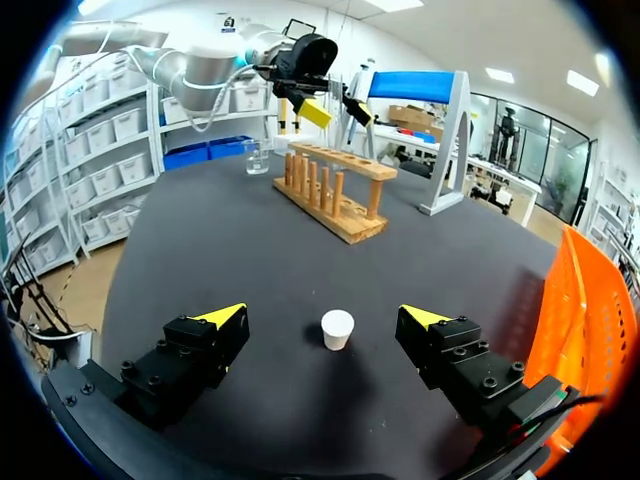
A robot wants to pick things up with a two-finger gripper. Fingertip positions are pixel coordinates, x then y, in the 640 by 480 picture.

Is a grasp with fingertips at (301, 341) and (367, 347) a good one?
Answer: Yes

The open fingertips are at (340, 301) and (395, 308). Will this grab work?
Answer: No

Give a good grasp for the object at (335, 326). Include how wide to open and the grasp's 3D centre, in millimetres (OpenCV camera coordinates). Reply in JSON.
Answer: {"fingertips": [[306, 332], [364, 339]], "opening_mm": 43, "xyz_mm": [8, 75, 140]}

